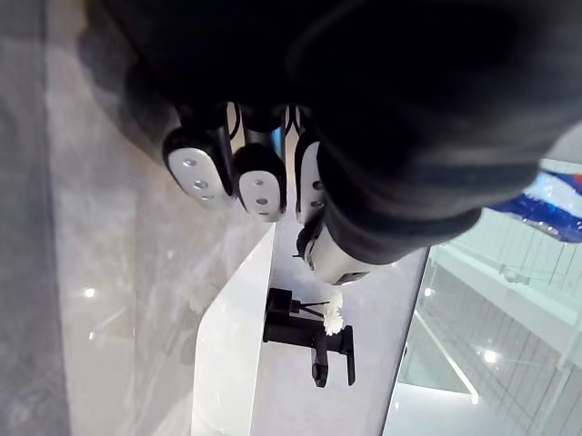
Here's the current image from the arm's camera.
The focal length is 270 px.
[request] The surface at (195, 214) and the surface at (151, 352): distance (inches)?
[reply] That's roughly 2.1 in.
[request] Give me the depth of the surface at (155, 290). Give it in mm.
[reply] Looks like 90 mm.
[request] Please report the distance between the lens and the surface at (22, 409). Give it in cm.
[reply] About 5.1 cm.
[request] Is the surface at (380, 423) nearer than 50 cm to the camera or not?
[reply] no
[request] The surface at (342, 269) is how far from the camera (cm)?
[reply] The surface at (342, 269) sits about 10.1 cm away.
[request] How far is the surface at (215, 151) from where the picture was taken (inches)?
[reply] Roughly 3.6 in.
